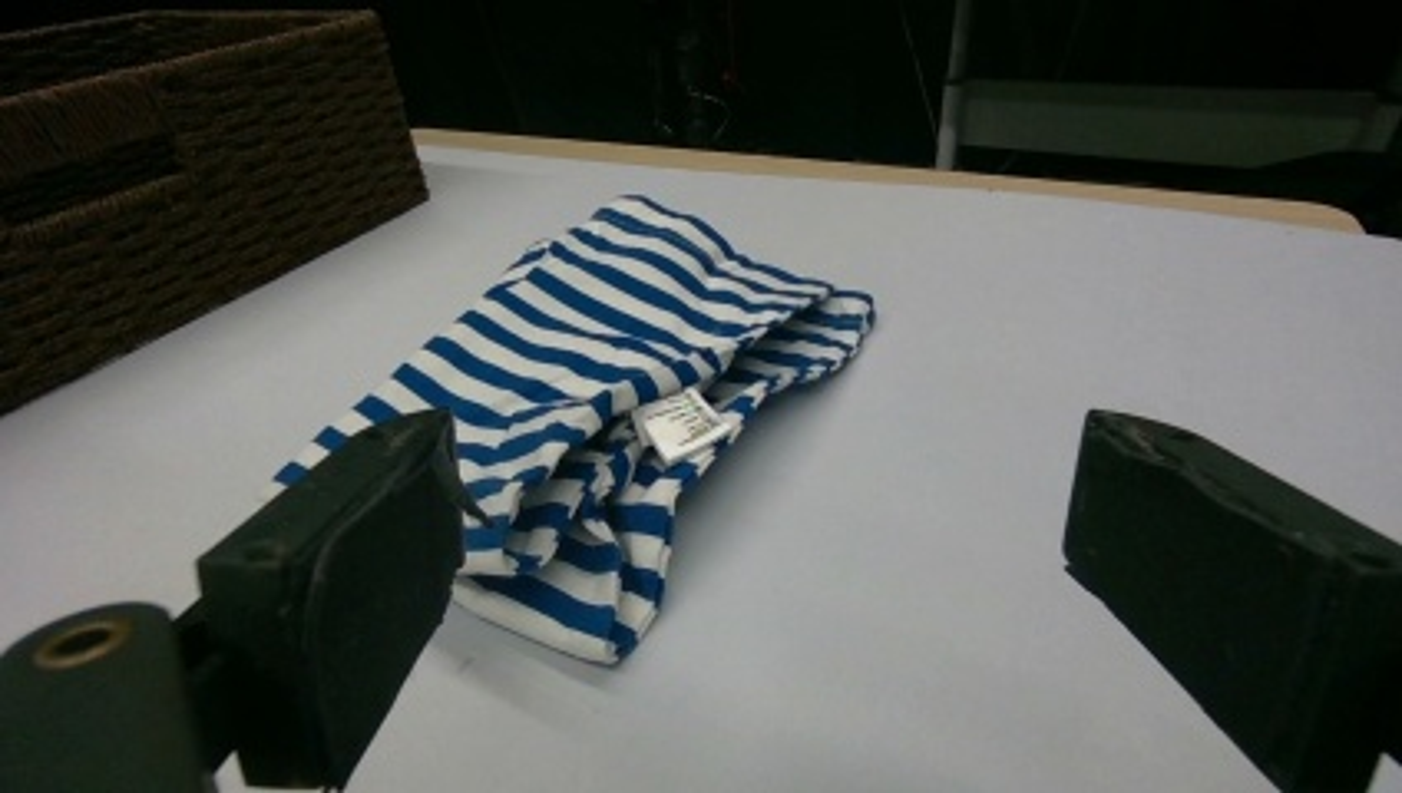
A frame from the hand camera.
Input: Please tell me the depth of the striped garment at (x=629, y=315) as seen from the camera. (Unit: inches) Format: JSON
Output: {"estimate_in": 11.8}
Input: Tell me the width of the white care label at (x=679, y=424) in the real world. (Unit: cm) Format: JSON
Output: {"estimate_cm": 2.4}
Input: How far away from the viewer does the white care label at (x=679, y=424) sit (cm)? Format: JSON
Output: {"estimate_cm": 23.2}
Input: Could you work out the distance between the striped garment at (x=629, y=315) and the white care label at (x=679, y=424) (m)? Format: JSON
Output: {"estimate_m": 0.084}
